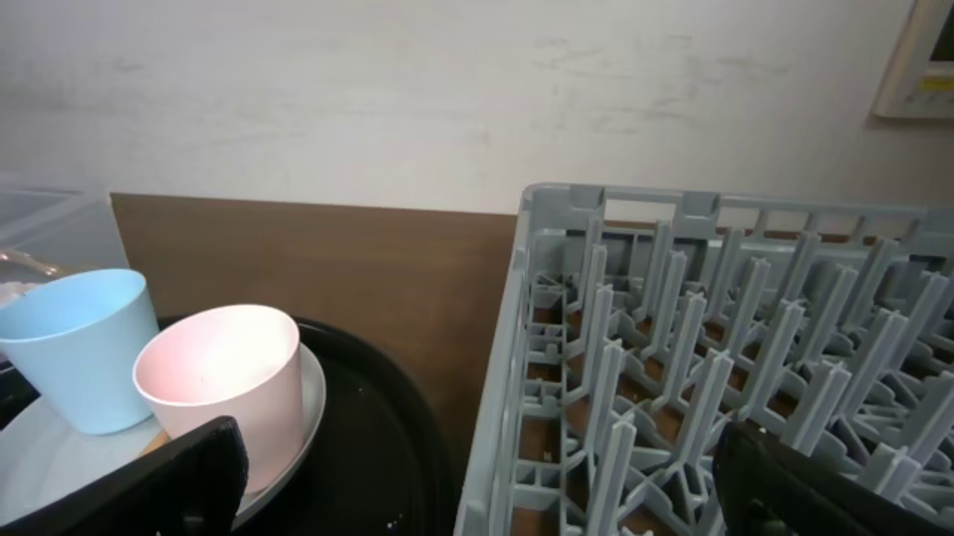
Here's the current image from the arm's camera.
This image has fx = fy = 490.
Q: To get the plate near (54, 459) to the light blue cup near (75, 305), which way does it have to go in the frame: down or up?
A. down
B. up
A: B. up
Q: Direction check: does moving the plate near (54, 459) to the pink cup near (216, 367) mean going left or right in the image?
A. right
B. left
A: A. right
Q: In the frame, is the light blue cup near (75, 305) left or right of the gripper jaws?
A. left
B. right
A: A. left
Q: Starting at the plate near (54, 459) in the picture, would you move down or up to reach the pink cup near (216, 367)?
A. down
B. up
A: B. up
